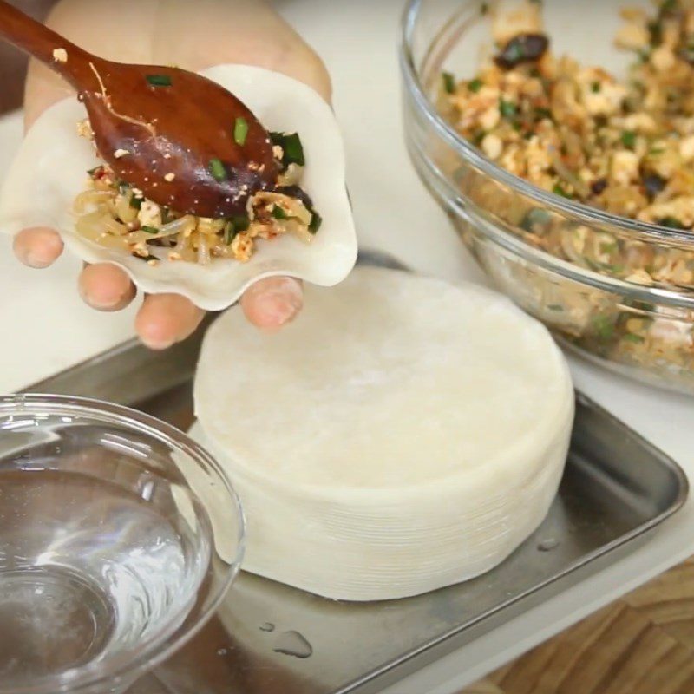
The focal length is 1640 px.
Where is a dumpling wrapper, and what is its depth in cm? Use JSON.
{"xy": [386, 434], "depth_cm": 45.6}
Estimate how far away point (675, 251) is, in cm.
46.4
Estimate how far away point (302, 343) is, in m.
0.490
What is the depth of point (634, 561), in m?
0.472
